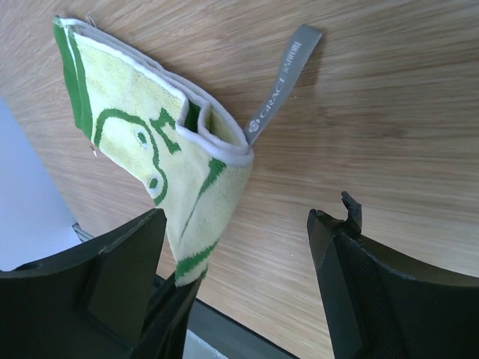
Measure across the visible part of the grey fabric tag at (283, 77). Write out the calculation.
Physical span ≈ 6.8 cm
Edge pixels: (248, 142), (312, 27)
Span in pixels = sqrt((312 - 248)^2 + (142 - 27)^2) = 132 px
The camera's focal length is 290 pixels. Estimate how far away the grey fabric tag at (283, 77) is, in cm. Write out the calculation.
Depth = focal length * physical span / span in pixels = 290 * 6.8 / 132 = 14.9 cm
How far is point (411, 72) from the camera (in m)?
0.113
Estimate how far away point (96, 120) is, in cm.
28.5
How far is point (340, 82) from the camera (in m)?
0.133
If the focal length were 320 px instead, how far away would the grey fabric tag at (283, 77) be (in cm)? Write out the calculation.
Depth = focal length * physical span / span in pixels = 320 * 6.8 / 132 = 16.5 cm
